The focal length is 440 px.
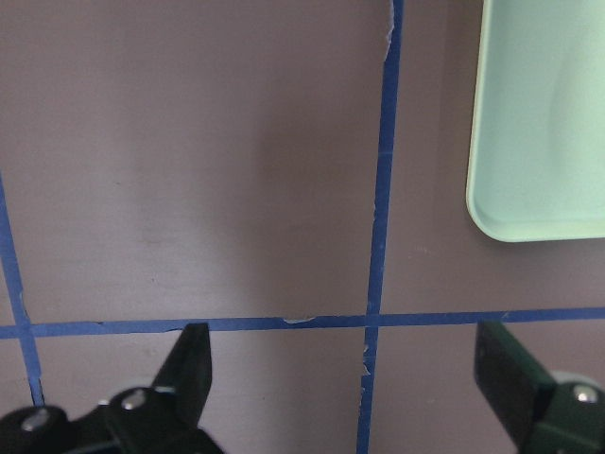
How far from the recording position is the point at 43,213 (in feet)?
0.905

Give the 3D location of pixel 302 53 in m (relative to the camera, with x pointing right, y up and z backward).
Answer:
(-0.005, 0.101, -0.261)

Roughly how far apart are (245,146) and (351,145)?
6.6 cm

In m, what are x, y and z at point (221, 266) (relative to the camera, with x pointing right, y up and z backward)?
(-0.059, -0.027, -0.296)

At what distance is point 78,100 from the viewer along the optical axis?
0.847 feet

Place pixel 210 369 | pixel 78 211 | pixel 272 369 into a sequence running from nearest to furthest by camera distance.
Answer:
1. pixel 210 369
2. pixel 78 211
3. pixel 272 369

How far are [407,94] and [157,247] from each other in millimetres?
187

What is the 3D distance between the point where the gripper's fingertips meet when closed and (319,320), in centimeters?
15.8

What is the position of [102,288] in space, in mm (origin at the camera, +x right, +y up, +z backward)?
(-138, -41, -294)

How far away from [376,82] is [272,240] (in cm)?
11.9

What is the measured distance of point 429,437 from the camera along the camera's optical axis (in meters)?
0.355

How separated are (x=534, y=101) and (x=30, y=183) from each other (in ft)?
1.043

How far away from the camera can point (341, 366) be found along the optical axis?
0.327 meters

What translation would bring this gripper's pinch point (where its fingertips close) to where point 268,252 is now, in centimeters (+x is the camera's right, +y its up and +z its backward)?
(-3.9, 2.1, -13.6)

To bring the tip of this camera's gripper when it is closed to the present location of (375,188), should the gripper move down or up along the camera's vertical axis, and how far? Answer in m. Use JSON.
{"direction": "up", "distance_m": 0.063}

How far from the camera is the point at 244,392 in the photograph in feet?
1.070

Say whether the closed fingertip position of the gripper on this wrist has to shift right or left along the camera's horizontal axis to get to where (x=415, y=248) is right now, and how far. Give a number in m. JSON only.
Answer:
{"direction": "right", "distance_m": 0.061}

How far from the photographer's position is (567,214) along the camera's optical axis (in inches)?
11.99

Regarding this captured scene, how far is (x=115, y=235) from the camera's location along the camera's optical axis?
0.932 ft

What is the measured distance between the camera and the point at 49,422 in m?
0.092

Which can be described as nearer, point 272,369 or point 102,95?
point 102,95

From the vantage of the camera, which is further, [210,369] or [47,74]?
[47,74]

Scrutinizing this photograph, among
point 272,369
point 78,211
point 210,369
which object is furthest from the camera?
point 272,369

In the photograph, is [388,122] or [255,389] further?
[255,389]

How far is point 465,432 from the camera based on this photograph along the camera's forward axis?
0.356m

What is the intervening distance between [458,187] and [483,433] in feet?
0.686

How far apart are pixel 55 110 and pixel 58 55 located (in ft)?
0.101
